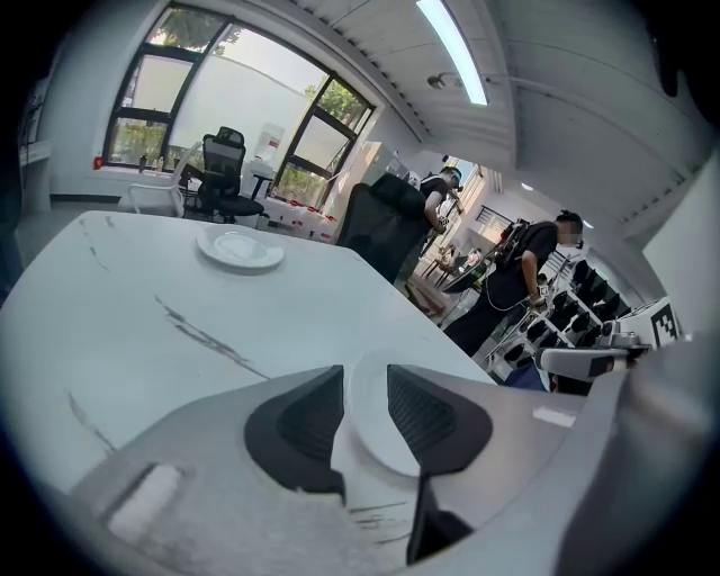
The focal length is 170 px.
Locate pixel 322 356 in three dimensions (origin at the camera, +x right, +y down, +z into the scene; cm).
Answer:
(-4.6, 8.4, 18.2)

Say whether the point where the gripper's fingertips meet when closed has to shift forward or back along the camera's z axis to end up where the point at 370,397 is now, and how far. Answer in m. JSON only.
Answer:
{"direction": "forward", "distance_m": 0.048}

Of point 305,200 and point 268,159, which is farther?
point 305,200

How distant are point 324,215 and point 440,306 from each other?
2371 mm

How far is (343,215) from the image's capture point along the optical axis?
8.359 ft

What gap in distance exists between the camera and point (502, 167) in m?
1.966

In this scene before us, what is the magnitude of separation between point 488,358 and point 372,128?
13.216ft

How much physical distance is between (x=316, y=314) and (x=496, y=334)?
4119 mm

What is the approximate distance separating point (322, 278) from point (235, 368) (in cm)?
22.3

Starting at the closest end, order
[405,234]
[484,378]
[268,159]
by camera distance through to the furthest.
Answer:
[484,378] → [405,234] → [268,159]

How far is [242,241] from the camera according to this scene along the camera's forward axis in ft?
0.914

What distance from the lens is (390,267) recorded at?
3.470ft

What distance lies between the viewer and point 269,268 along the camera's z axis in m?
0.263

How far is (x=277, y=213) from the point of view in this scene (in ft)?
7.137

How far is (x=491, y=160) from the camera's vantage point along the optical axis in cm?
206.8

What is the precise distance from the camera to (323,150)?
2.366 m

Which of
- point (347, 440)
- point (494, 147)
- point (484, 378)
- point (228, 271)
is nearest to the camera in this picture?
point (347, 440)

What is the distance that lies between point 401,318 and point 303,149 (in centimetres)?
297.5

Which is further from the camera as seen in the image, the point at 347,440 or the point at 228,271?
the point at 228,271

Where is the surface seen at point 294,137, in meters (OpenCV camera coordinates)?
(-1.008, -2.108, 1.950)

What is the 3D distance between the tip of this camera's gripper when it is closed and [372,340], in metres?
0.142

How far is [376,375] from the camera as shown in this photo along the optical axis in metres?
0.187

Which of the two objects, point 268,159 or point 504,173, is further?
point 504,173

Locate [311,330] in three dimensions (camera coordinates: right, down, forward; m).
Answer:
(-0.065, 0.061, 0.205)

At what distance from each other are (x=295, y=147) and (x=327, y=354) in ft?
9.711

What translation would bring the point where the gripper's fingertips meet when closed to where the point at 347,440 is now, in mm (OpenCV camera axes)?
(-22, 83, 5)

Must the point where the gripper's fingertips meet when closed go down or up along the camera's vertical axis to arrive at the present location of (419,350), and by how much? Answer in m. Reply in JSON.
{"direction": "down", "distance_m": 0.068}
